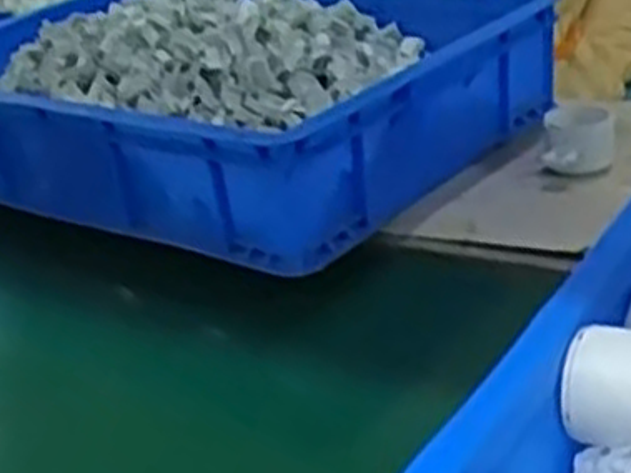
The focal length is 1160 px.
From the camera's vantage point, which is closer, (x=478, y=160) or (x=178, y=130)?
(x=178, y=130)

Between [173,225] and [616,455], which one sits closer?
[616,455]

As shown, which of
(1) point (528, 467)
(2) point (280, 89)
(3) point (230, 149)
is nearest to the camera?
(1) point (528, 467)

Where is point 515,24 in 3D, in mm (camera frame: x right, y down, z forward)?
(177, -188, 1032)

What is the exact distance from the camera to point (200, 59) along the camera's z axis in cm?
103.7

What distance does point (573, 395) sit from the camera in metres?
0.558

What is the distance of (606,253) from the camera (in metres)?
0.627

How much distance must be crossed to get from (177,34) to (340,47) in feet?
0.503

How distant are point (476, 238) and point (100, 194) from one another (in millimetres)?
323

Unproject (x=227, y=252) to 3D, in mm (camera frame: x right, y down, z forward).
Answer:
(-69, 12, 908)

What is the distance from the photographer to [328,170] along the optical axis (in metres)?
0.870

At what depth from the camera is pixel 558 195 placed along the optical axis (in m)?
0.963

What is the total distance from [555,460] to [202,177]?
416 mm

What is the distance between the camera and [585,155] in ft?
3.231

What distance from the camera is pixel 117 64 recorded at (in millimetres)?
1009

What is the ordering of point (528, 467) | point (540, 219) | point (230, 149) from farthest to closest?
1. point (540, 219)
2. point (230, 149)
3. point (528, 467)

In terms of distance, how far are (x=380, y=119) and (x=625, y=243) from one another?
0.306 m

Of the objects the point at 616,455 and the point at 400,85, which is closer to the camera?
the point at 616,455

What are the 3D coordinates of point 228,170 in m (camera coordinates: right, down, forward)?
(-0.064, -0.049, 0.862)

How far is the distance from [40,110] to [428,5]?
1.481ft

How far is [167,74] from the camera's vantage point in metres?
1.018

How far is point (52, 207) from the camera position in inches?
40.86

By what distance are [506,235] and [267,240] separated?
0.195 meters
